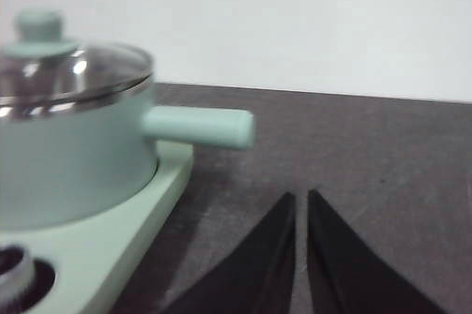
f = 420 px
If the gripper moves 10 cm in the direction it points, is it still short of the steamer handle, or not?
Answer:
yes
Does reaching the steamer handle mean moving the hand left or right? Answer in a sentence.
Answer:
To center on the steamer handle, the arm must translate left.
